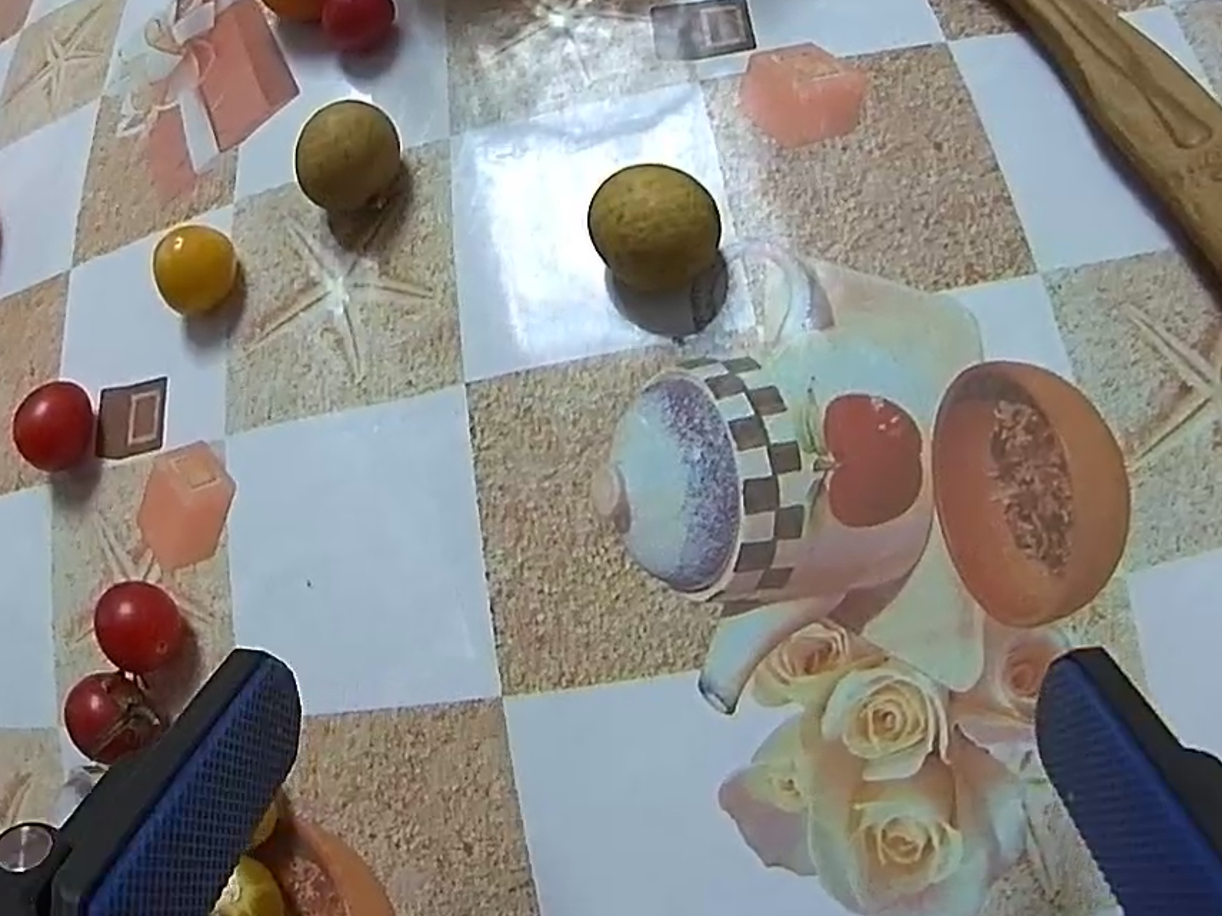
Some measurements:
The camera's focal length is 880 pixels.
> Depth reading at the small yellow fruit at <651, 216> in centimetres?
About 17 cm from the camera.
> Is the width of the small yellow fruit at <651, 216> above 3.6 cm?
No.
